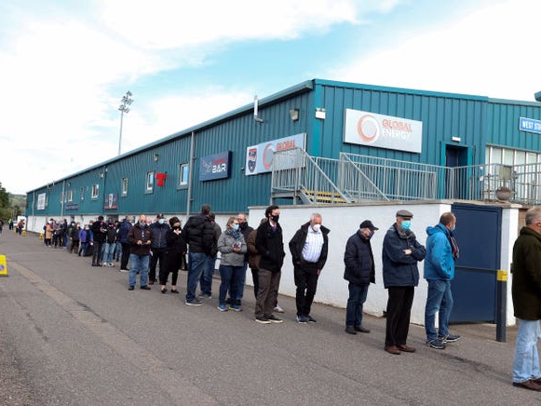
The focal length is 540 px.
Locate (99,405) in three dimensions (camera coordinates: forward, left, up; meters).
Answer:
(4.34, 1.37, -1.62)

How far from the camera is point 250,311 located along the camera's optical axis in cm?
963

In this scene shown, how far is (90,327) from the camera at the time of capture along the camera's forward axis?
7444mm

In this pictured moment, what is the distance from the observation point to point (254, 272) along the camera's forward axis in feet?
32.9

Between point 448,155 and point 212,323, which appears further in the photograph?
point 448,155

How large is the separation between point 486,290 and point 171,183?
60.0 ft

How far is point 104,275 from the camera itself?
15207mm

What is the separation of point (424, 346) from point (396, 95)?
11.2 meters

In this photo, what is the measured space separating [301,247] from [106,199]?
30896 millimetres

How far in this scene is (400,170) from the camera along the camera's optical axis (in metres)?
15.1

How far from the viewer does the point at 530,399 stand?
5.04m

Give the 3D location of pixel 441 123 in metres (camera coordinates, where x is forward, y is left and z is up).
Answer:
(17.81, -5.63, 2.62)

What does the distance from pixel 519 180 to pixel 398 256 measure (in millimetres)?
7750

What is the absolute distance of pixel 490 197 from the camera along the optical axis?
45.9ft

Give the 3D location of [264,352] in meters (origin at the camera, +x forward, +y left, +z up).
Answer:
(6.40, 0.07, -1.76)

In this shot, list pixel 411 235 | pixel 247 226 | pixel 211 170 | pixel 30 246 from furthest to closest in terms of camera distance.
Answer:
pixel 30 246 → pixel 211 170 → pixel 247 226 → pixel 411 235

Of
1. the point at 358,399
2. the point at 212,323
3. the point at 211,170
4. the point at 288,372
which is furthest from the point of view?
the point at 211,170

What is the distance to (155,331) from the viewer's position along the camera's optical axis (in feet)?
24.1

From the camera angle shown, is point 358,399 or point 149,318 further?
point 149,318

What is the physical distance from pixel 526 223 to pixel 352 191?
8455mm

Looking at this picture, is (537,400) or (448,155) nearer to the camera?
(537,400)

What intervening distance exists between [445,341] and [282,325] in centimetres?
243

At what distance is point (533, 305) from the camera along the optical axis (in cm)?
528
